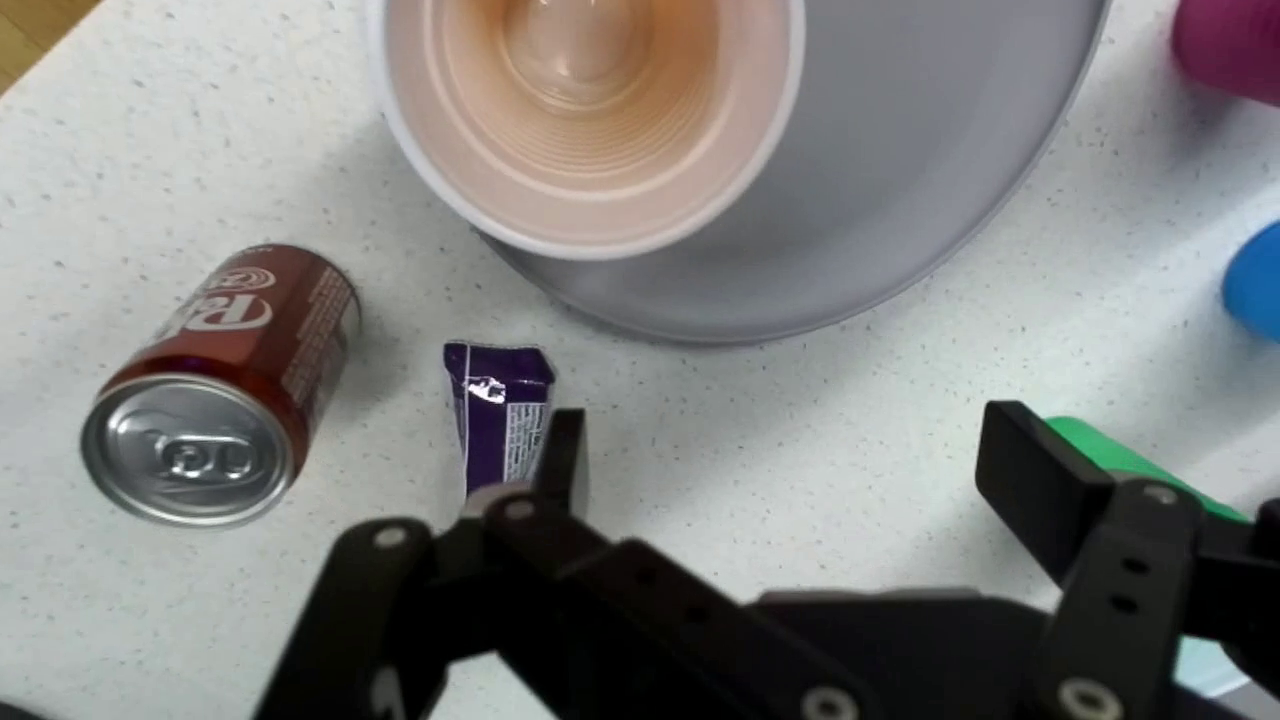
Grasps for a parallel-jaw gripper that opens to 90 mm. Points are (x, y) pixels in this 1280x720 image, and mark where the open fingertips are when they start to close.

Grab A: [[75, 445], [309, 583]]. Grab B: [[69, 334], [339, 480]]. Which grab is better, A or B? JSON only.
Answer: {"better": "B", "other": "slips"}

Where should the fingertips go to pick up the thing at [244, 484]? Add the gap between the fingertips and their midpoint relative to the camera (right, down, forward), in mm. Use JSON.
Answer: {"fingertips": [[97, 336], [341, 454]], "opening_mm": 77, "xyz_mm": [-133, 15, 231]}

